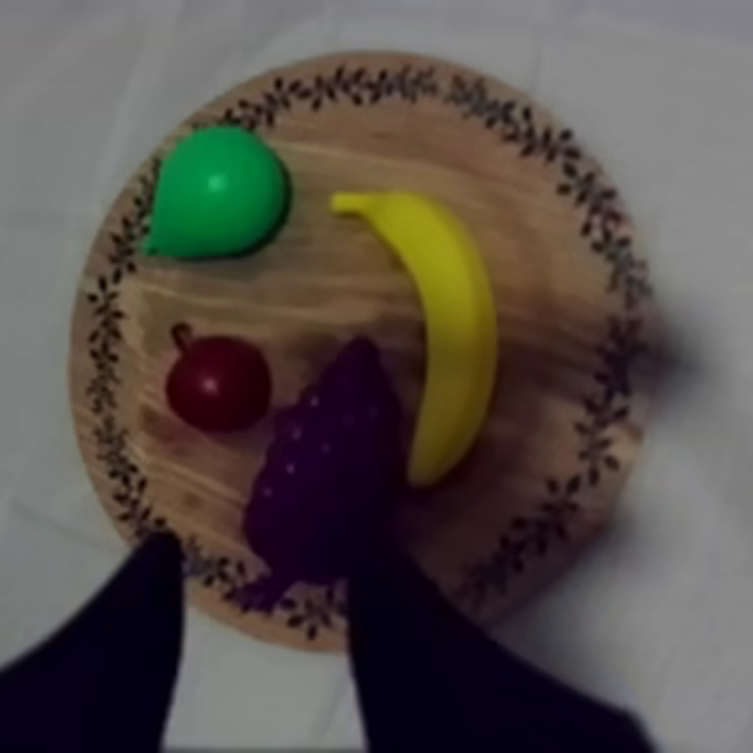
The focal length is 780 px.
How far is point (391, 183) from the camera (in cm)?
38.4
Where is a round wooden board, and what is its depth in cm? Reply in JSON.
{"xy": [381, 121], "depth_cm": 38.6}
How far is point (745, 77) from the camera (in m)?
0.33
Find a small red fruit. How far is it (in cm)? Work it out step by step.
Position in the image: (219, 385)
Edge pixels: (170, 370), (269, 397)
Size in the image = sqrt((269 - 170)**2 + (397 - 370)**2) = 103 px
True size ~ 4.9 cm
Distance from the camera = focal length * true size / size in the image = 780 * 4.9 / 103 = 37.1 cm
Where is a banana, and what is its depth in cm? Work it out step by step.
Position in the image: (415, 223)
Edge pixels: (395, 193), (468, 449)
Size in the image = sqrt((468 - 395)**2 + (449 - 193)**2) = 266 px
True size ~ 12.2 cm
Distance from the camera = focal length * true size / size in the image = 780 * 12.2 / 266 = 35.8 cm
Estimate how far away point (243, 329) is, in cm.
40.4
